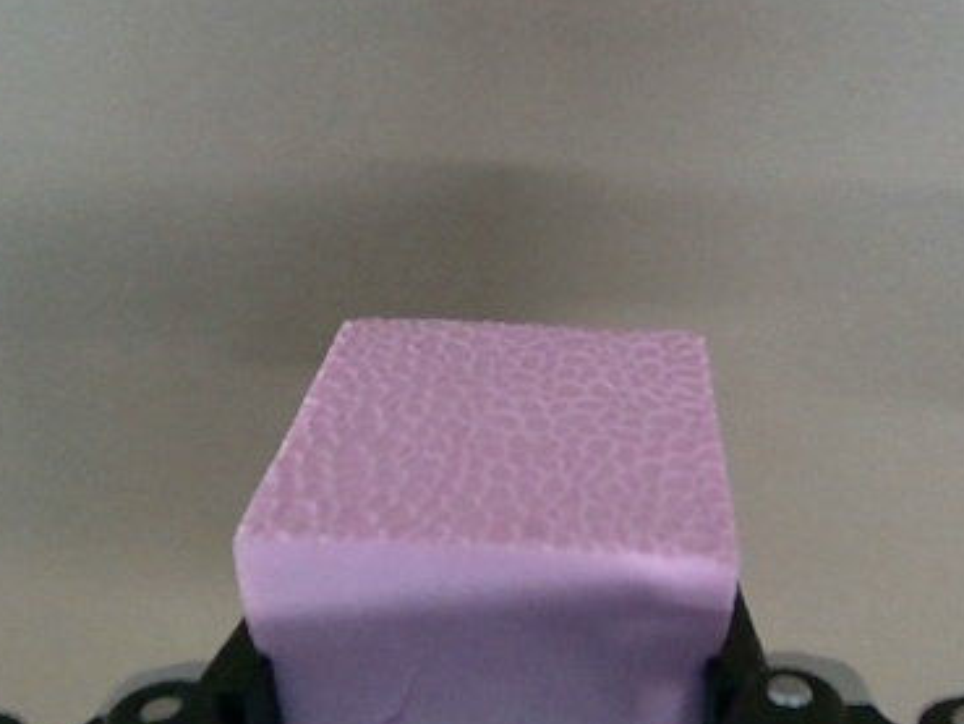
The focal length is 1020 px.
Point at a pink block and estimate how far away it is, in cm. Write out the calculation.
Location: (489, 565)
Endpoints: (239, 564), (735, 549)
Size in pixels = sqrt((735 - 239)^2 + (564 - 549)^2) = 496 px
Physical size ≈ 5.9 cm
Depth = focal length * physical size / size in pixels = 1020 * 5.9 / 496 = 12.1 cm
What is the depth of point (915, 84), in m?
0.260
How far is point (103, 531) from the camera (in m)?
0.355
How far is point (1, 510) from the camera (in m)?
0.357
